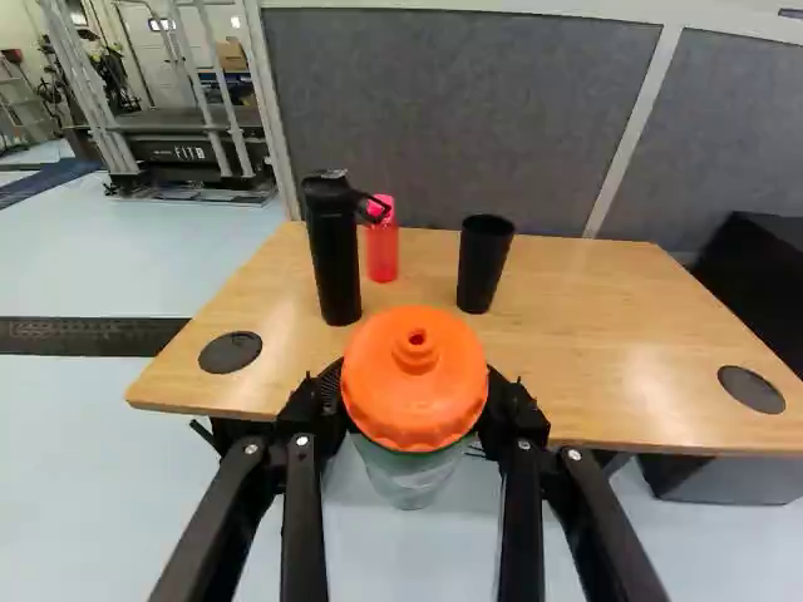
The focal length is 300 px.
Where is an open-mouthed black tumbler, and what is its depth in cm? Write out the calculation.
Location: (483, 265)
Edge pixels: (467, 311), (491, 215)
Apparent size = sqrt((491 - 467)^2 + (311 - 215)^2) = 99 px
Actual size ≈ 17.8 cm
Depth = focal length * actual size / apparent size = 300 * 17.8 / 99 = 53.9 cm
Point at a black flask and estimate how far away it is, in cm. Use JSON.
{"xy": [334, 257], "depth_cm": 45.4}
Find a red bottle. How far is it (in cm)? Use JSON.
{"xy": [382, 250], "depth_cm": 61.1}
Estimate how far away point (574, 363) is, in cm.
49.9
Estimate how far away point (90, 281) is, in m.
1.747
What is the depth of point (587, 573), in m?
0.095
